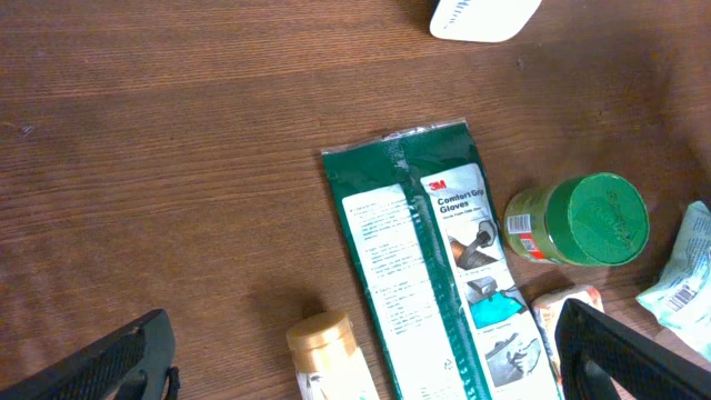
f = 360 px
- In this photo, which edge of the round green lid faces toward the jar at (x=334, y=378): left or right?
- Left
- Scanning the photo from top to bottom, do you reach the jar before the round green lid?
- No
- To swap the round green lid and the jar, which way should someone at the camera slide the round green lid, right or left?
- Left
